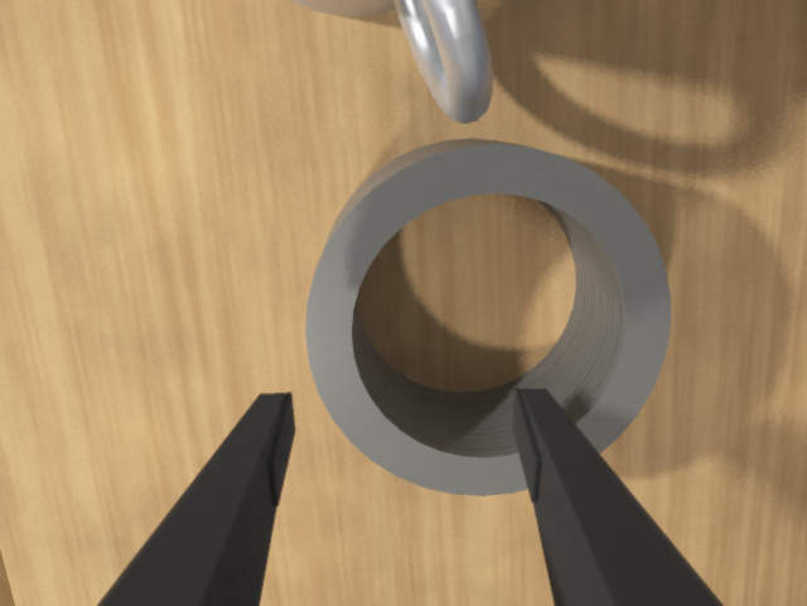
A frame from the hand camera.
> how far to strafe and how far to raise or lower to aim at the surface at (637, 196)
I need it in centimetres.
right by 7.9, up by 1.4
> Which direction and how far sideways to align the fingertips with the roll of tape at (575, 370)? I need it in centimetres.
right by 5.5
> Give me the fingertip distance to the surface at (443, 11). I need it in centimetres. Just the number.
7.7
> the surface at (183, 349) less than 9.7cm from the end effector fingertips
no
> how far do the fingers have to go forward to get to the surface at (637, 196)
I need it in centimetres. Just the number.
10.3
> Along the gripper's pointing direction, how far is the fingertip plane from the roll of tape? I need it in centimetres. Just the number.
6.9
